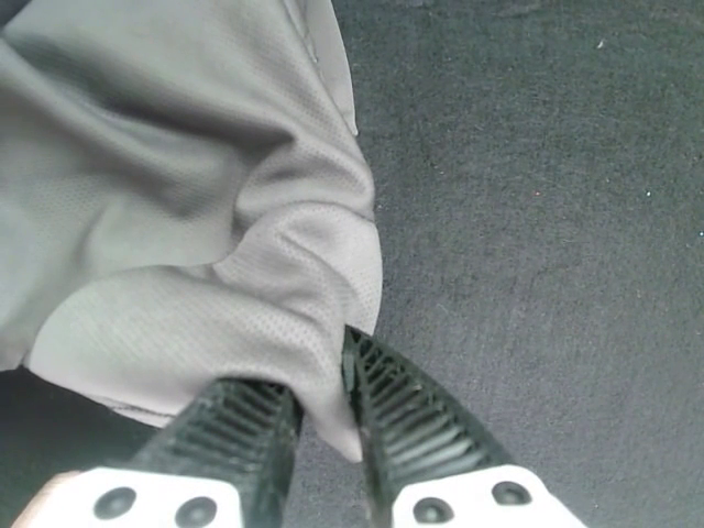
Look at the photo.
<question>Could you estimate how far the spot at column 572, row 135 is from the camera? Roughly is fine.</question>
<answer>Approximately 20 cm.</answer>
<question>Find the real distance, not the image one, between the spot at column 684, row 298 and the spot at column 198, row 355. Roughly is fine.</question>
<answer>About 22 cm apart.</answer>
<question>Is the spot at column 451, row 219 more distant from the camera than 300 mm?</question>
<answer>No.</answer>
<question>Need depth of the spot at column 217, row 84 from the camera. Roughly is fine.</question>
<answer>About 15 cm.</answer>
